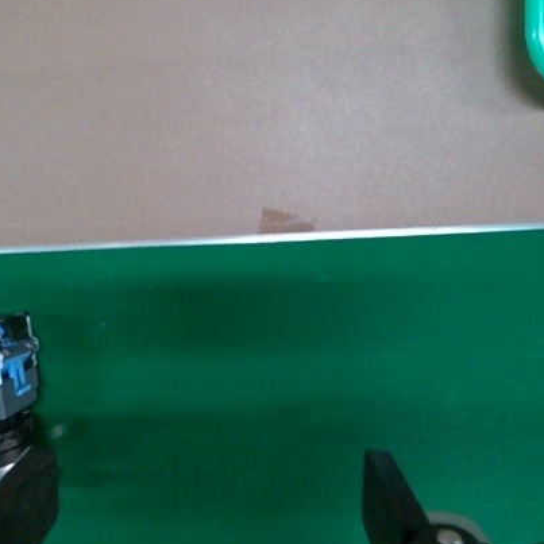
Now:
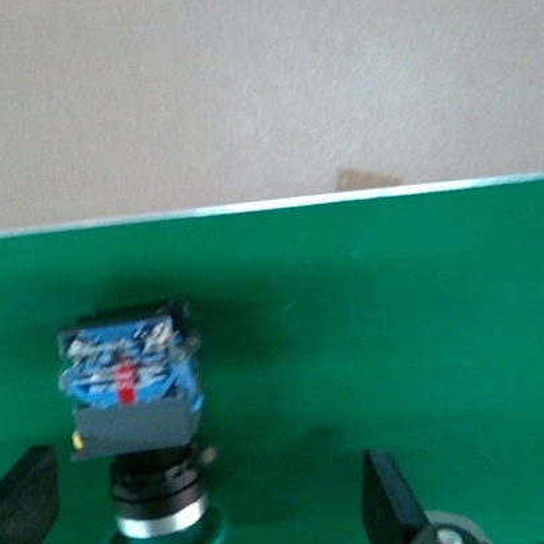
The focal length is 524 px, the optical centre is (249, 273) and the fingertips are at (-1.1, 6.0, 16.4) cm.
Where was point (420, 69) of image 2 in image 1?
[332, 132]
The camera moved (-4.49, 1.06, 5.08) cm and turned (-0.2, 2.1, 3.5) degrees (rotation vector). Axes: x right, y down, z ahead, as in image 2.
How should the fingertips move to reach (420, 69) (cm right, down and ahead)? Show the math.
In image 1: (332, 132)
Lens distortion: small
Corrected for the turn = (332, 132) rotated by (0.2, -2.1, -3.5) degrees = (304, 127)
Disparity in x = 304 - 420 = -116 px
Pixels from centre = 304 - 249 = 55 px
Depth = (focal length · move right - pixels from centre · move ahead) / disparity = (524 · (-4.49) - 55 · 5.08) / (-116) = (-2352.76 - 279.4) / (-116) = -2632.16 / (-116) = 22.7 cm
Right of the camera = (x - centre x) · depth / focal length = (420 - 249) · 22.7 / 524 = 7.4 cm
Down from the camera = (y - centre y) · depth / focal length = (69 - 273) · 22.7 / 524 = -8.8 cm
Offset = (right, down, depth) - fingertips = (7.4, -8.8, 22.7) - (-1.1, 6.0, 16.4) = (8.5, -14.8, 6.3) cm
Between the fingers? no
